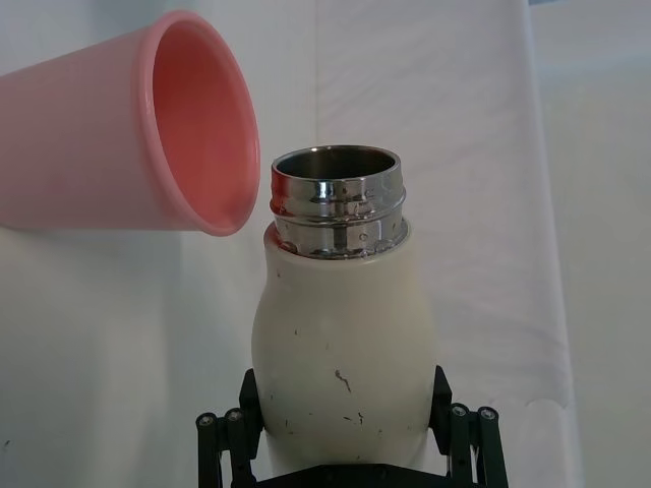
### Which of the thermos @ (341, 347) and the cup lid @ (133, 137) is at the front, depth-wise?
the cup lid

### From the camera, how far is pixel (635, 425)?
0.509 m

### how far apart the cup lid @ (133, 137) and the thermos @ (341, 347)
0.081 m

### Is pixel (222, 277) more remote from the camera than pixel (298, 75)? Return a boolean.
false

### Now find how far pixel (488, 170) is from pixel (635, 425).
0.378 m

